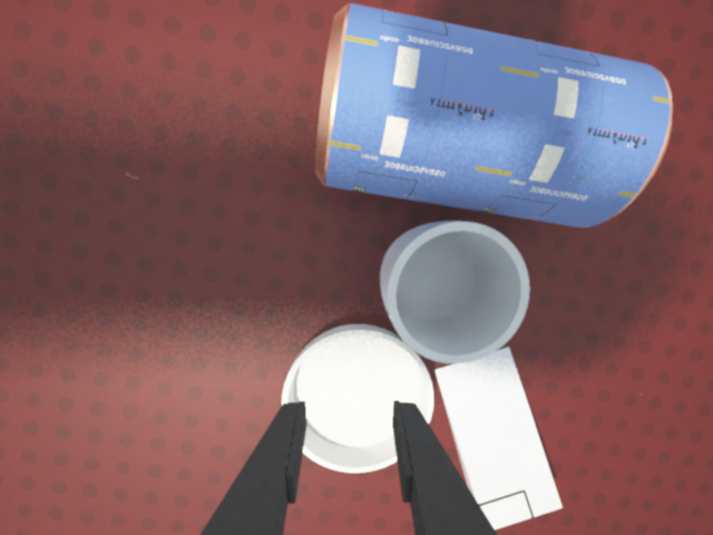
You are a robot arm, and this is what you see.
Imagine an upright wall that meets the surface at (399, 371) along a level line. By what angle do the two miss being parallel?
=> about 90°
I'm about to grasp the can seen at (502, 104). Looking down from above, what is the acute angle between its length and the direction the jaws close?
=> about 9°
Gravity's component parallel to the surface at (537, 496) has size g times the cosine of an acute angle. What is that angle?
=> about 77°
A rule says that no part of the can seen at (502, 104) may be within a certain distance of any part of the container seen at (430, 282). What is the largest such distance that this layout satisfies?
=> about 0.006m
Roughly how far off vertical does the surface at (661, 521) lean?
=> about 90°
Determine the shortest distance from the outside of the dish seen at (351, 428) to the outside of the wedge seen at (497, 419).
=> about 0.008m
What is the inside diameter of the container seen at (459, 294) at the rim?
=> about 0.051m
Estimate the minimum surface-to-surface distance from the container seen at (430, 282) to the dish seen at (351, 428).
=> about 0.007m
